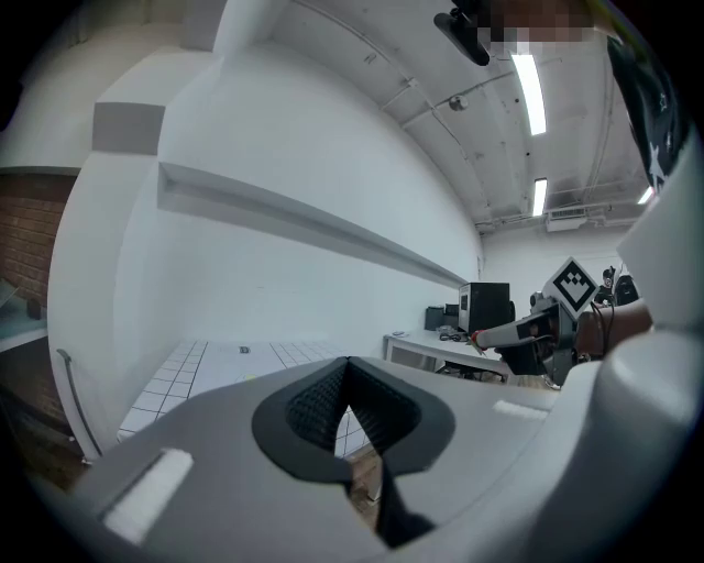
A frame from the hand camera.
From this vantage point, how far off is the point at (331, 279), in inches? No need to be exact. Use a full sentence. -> From the lens, the point at (331, 279) is about 40in away.
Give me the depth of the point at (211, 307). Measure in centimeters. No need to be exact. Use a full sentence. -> The camera sees the point at (211, 307) at a depth of 61cm.
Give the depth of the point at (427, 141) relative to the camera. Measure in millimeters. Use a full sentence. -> The depth of the point at (427, 141) is 1774mm.
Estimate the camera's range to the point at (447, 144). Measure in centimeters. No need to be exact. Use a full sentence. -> Measured from the camera, the point at (447, 144) is 175cm away.
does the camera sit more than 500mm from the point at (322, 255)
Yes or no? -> Yes
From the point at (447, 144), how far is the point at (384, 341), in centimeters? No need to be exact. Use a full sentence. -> The direct distance between the point at (447, 144) and the point at (384, 341) works out to 269cm.
